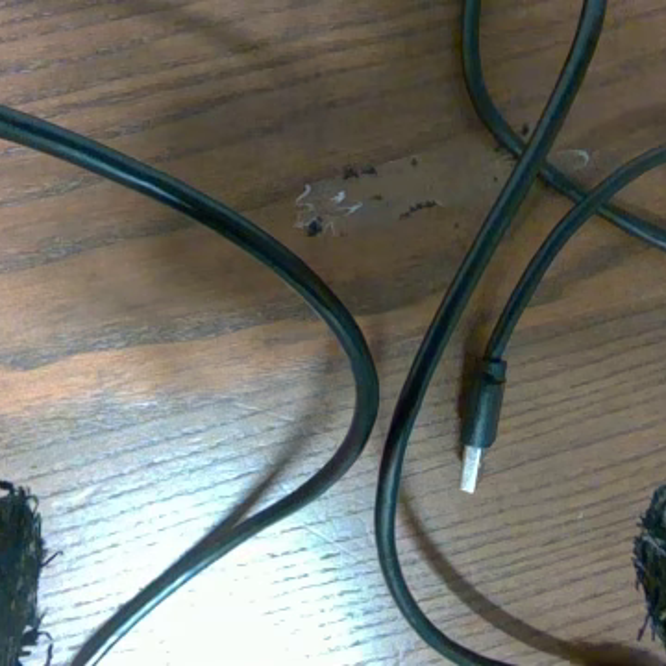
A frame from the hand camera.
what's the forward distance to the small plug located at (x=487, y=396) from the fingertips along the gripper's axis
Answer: about 6.6 centimetres
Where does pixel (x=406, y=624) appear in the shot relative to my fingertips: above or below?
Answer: below
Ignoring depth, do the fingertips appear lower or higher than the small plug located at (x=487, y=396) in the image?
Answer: lower
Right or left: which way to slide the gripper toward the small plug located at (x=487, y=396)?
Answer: right
